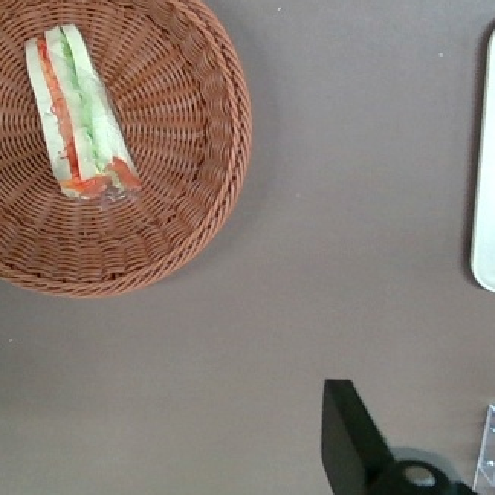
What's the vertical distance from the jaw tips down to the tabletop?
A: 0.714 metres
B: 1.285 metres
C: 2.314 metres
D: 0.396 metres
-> D
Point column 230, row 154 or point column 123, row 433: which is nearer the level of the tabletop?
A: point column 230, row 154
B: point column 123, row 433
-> B
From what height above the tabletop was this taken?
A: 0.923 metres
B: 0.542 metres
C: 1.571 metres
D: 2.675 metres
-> B
